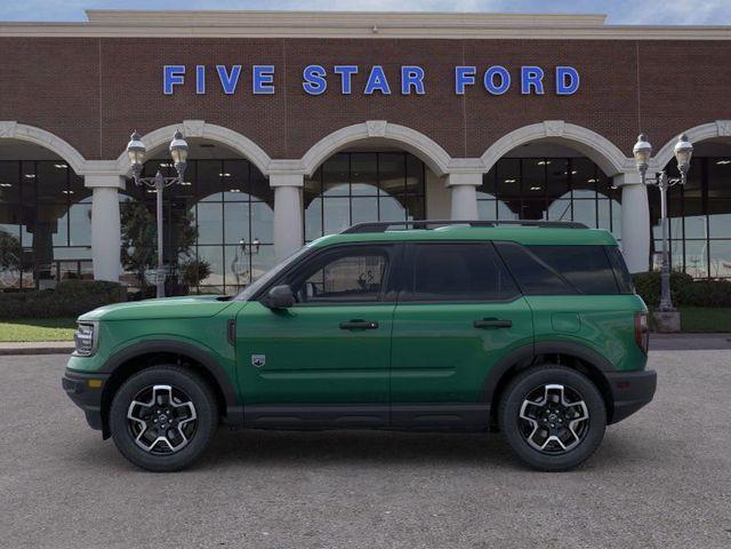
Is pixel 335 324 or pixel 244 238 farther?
pixel 244 238

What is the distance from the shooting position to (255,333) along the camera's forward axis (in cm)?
518

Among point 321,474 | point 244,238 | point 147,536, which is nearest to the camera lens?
point 147,536

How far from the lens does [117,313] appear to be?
17.5ft

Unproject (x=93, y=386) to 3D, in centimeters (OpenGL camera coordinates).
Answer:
(-218, -89, -523)

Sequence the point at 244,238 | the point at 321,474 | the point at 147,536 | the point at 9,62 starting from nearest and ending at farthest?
1. the point at 147,536
2. the point at 321,474
3. the point at 9,62
4. the point at 244,238

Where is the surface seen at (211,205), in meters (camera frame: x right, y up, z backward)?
(-6.92, 3.11, -29.52)

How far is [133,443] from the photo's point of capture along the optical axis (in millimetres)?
5211

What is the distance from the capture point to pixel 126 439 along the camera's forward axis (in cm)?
520

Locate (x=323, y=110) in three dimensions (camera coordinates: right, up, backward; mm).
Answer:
(-1500, 5896, -23562)

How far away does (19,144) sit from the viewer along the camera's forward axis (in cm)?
2508

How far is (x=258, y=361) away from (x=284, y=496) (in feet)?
3.52

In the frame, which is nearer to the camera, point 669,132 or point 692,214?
point 669,132

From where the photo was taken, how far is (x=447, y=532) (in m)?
3.96

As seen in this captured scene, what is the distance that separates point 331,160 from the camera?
95.3 ft

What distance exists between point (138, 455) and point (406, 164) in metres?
24.8

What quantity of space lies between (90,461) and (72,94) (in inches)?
816

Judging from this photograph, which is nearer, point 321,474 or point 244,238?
point 321,474

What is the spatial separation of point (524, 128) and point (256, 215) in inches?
488

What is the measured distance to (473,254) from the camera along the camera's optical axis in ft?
17.9

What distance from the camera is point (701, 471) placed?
5.24m

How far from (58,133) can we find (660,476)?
2311 cm

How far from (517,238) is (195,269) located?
2549 cm
